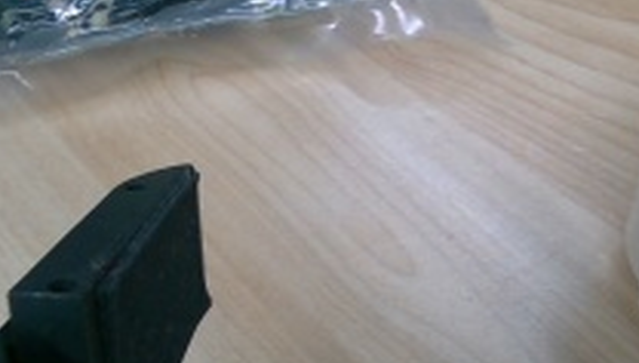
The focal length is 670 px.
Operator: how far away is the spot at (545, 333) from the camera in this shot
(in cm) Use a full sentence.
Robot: The distance from the camera to the spot at (545, 333) is 16.4 cm.
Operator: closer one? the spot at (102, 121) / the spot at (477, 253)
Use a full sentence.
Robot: Depth-wise, of the spot at (102, 121) and the spot at (477, 253), the nearer is the spot at (477, 253).
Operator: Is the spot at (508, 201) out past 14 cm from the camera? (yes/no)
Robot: yes
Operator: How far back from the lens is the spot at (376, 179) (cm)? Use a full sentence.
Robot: Looking through the camera, the spot at (376, 179) is about 19.6 cm away.
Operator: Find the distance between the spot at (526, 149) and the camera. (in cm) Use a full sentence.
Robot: The spot at (526, 149) is at a depth of 19.5 cm.
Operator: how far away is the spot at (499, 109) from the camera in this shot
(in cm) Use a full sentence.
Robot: The spot at (499, 109) lies at roughly 20.5 cm from the camera.
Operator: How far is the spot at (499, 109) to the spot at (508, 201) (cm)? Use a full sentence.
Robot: The direct distance between the spot at (499, 109) and the spot at (508, 201) works out to 3.4 cm.
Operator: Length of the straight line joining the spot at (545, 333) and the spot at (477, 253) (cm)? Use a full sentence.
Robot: A straight line from the spot at (545, 333) to the spot at (477, 253) would be 2.7 cm long.
